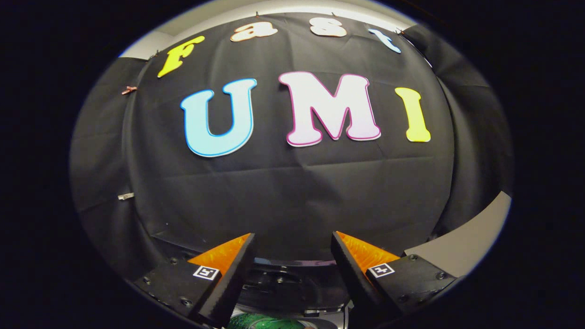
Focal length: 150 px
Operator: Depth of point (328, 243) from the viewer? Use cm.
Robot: Point (328, 243) sits about 53.1 centimeters away.
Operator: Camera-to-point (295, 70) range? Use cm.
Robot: Approximately 49.3 centimeters.
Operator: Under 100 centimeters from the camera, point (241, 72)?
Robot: Yes.
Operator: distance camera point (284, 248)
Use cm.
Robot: Roughly 53.9 centimeters.
